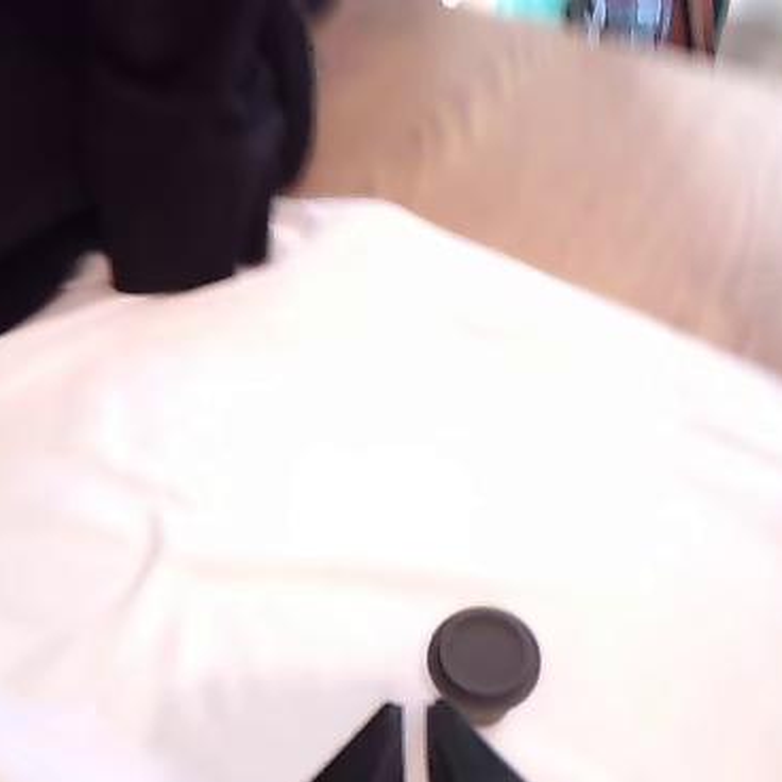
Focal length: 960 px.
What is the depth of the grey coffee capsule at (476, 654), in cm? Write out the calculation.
True span ≈ 3.6 cm
Edges: (444, 622), (522, 700)
Span in the image = √((522 − 444)² + (700 − 622)²) = 110 px
Depth = focal length × true span ÷ span in the image = 960 × 3.6 ÷ 110 = 31.4 cm
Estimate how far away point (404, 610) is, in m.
0.35
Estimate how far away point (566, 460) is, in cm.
37.3
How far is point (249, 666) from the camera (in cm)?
34.0
